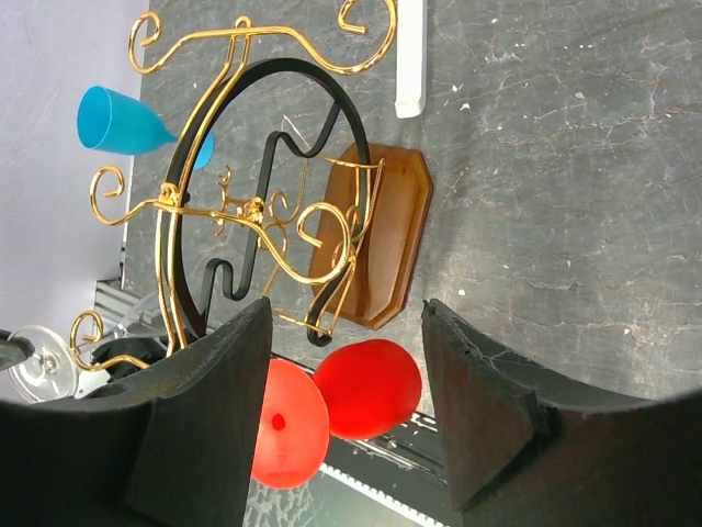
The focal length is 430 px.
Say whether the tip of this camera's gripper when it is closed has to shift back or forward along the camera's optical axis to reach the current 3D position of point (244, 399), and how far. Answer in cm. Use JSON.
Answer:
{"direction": "back", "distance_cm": 4.0}

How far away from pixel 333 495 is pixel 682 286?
0.465m

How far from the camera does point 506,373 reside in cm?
8.5

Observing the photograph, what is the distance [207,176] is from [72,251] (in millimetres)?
336

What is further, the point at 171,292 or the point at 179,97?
the point at 179,97

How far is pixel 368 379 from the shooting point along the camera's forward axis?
0.315 m

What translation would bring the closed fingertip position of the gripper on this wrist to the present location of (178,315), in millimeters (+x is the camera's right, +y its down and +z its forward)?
(-118, 18, 146)

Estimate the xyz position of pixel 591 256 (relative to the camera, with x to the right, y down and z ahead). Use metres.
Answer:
(0.230, -0.008, 0.406)

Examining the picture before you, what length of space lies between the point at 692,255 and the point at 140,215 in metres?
0.789

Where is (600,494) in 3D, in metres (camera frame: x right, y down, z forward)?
(0.030, 0.028, 0.051)

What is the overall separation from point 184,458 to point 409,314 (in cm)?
44.4

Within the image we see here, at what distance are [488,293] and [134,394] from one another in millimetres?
426

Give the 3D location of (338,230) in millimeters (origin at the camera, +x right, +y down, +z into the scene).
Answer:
(-15, -43, 530)

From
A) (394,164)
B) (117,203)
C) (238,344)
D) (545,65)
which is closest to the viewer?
(238,344)

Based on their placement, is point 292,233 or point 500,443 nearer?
point 500,443

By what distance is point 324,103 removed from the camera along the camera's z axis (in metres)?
0.557

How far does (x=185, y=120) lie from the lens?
2.289ft

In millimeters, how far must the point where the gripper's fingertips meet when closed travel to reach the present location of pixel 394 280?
351

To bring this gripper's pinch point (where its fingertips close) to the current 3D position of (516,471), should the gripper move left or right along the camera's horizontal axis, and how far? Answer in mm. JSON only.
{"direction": "right", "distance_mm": 28}

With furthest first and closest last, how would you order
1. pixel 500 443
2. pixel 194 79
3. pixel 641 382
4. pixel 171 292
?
1. pixel 194 79
2. pixel 641 382
3. pixel 171 292
4. pixel 500 443

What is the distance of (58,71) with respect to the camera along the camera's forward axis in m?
0.710

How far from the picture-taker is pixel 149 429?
0.192 feet

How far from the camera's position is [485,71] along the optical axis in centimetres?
45.1

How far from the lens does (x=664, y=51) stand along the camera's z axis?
0.373 meters

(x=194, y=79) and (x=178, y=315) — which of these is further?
(x=194, y=79)

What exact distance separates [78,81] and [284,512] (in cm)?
78.3

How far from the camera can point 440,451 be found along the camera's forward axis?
19.19 inches
